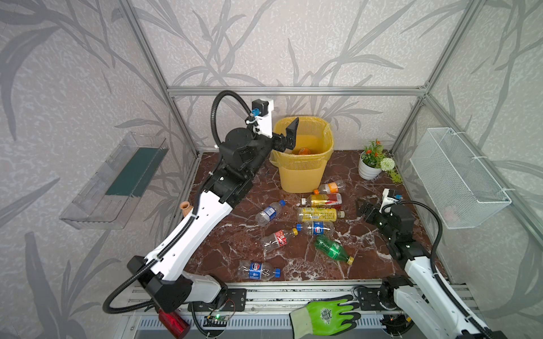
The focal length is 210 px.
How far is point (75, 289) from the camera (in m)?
0.57
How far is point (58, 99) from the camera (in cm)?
52.0
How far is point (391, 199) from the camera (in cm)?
71.4
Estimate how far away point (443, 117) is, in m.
0.85
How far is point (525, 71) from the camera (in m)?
0.59
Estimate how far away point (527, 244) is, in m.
0.59
